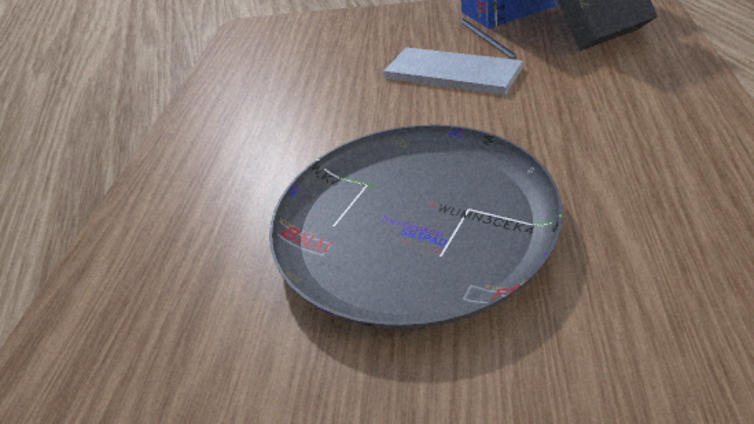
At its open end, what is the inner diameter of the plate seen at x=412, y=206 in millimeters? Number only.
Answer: 131
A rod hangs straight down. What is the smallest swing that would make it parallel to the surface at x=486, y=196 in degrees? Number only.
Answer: 90
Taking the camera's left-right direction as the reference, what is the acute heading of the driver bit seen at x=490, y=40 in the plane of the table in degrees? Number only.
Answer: 68
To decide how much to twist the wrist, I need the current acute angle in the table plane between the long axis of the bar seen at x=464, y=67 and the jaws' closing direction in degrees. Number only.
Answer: 25
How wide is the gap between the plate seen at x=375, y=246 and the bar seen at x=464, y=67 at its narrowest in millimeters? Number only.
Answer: 57
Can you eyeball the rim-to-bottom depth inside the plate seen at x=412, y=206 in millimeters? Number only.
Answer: 10
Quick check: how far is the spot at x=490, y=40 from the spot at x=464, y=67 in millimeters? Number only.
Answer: 45
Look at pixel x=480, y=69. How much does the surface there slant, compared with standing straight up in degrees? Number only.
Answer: 90
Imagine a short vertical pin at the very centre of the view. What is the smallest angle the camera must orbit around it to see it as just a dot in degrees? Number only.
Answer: 49
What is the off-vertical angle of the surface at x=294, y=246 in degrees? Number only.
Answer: 69
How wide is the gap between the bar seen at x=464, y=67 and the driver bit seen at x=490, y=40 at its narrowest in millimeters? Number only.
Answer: 9
